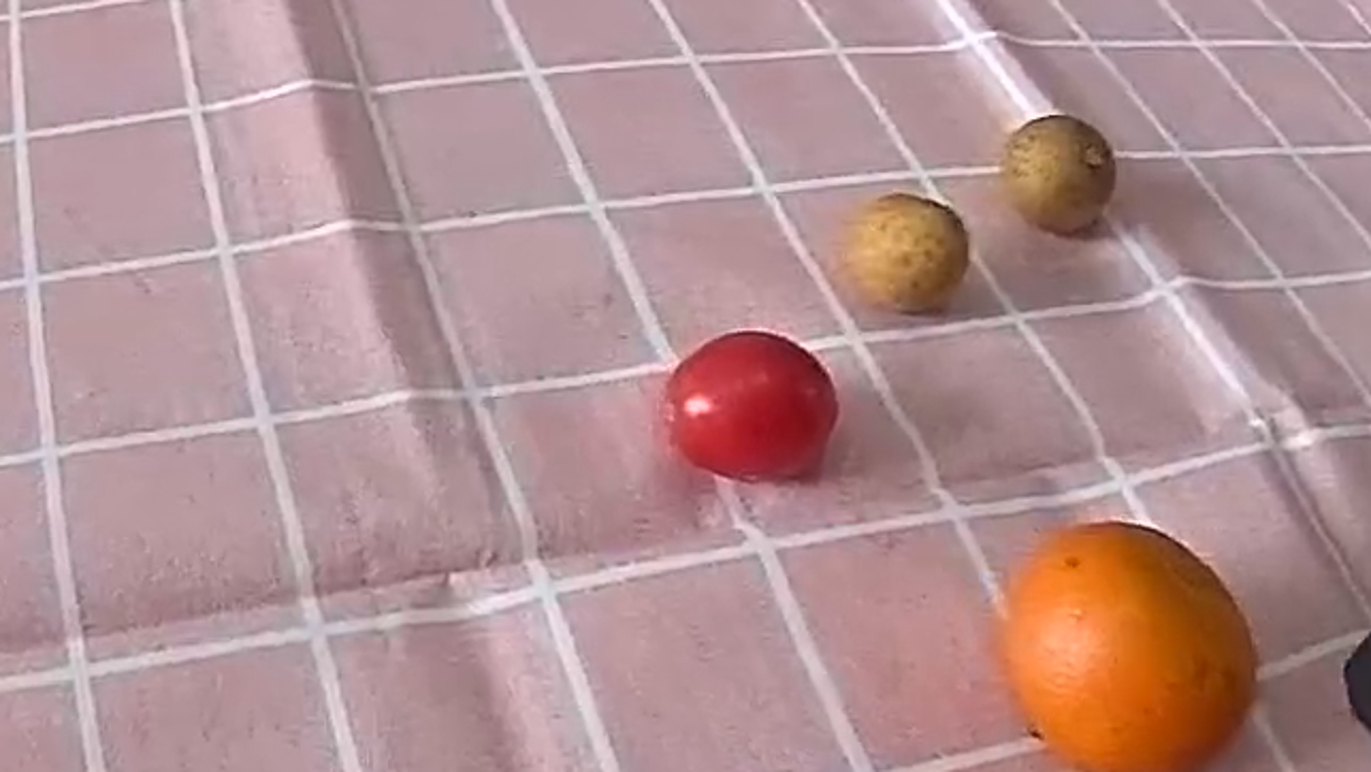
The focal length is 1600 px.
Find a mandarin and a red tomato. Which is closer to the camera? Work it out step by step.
Mandarin: pixel (1128, 649), depth: about 24.1 cm
Red tomato: pixel (749, 399), depth: about 27.7 cm
Depths: 24.1 < 27.7
Closer: mandarin
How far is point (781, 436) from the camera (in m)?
0.280
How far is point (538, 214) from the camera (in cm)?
32.7
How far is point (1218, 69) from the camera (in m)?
0.419
